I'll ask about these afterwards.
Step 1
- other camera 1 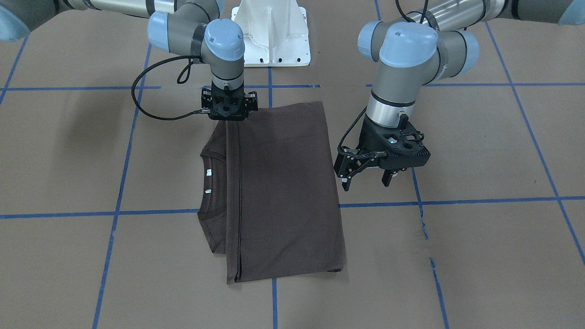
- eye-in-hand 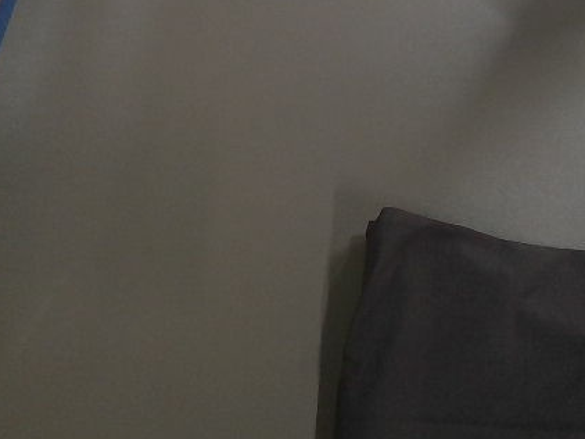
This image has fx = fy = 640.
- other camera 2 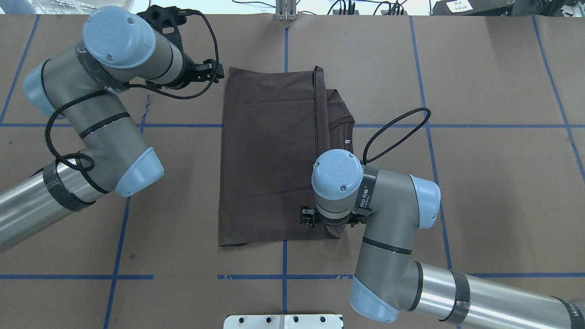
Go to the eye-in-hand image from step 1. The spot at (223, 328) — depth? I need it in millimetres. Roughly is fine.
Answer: Somewhere near 345mm.
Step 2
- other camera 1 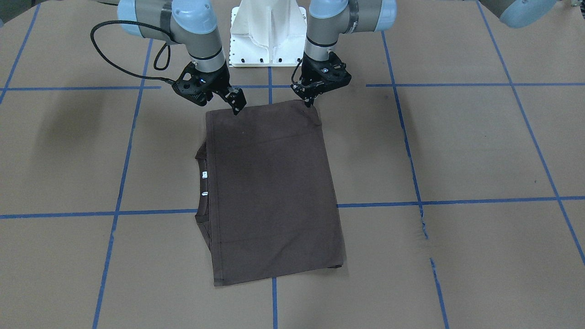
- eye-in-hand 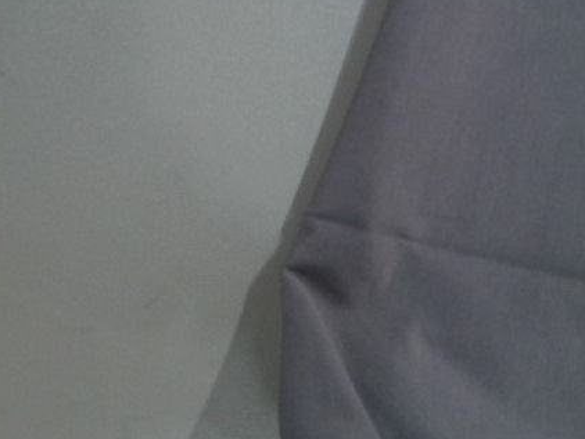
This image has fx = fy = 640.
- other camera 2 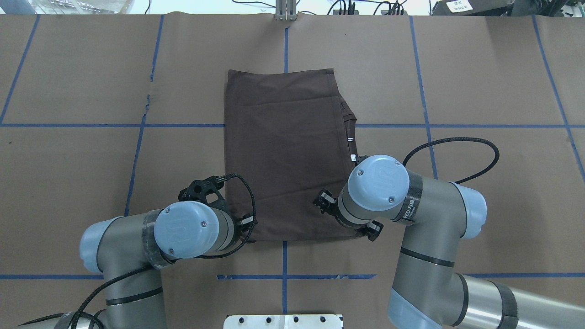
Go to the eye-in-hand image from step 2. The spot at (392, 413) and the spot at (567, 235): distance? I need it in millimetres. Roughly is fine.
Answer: I'd say 79mm.
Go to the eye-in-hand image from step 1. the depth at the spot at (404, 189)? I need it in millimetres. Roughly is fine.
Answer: That's 384mm.
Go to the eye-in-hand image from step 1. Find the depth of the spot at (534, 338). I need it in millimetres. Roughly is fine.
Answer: About 361mm from the camera.
